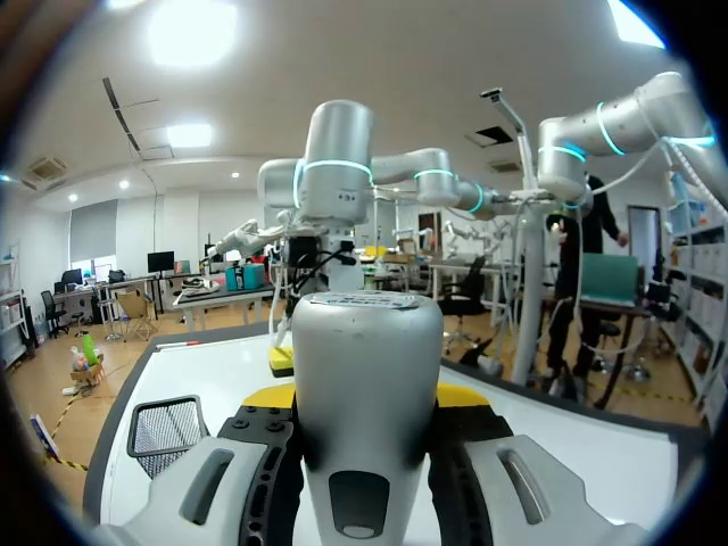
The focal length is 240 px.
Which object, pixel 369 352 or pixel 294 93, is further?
pixel 294 93

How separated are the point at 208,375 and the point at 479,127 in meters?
3.542

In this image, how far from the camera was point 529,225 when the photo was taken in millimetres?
814

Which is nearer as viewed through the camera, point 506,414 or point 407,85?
point 506,414

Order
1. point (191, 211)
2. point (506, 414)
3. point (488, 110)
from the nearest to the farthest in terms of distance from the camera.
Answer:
point (506, 414) < point (488, 110) < point (191, 211)

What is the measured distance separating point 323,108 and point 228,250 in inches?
60.43

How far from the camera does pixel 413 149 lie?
344.2 cm

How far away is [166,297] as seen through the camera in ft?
11.576

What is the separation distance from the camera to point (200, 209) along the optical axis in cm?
387.5

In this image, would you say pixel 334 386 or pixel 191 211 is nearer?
pixel 334 386

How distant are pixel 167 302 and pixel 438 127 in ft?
18.388

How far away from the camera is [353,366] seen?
0.221ft

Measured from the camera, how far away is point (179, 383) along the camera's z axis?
0.322 meters

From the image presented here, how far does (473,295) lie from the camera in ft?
7.403

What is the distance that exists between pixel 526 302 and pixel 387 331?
3.484 ft

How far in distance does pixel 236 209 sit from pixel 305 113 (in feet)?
9.540

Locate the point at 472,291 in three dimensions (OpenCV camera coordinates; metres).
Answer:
(1.033, 0.102, 2.280)

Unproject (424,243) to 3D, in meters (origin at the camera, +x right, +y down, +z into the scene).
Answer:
(1.289, -0.888, 5.539)

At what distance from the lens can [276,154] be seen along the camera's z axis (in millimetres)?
3334

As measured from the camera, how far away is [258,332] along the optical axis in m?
0.643

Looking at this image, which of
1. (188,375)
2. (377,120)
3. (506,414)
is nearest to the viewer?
(506,414)

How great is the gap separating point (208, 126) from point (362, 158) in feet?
10.220

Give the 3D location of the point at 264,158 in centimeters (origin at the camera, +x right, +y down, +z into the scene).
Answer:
(-177.5, -207.0, 339.5)
